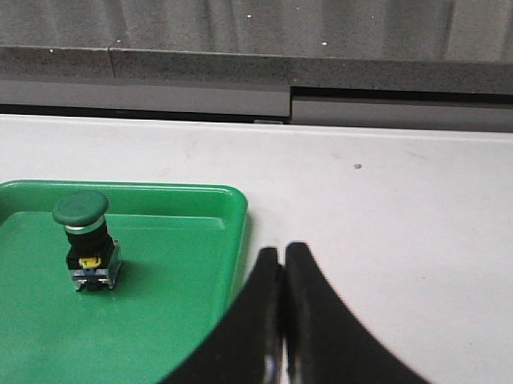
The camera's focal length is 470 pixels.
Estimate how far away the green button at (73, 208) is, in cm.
33.4
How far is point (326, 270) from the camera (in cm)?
40.7
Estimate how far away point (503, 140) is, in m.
0.59
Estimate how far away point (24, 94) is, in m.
0.63
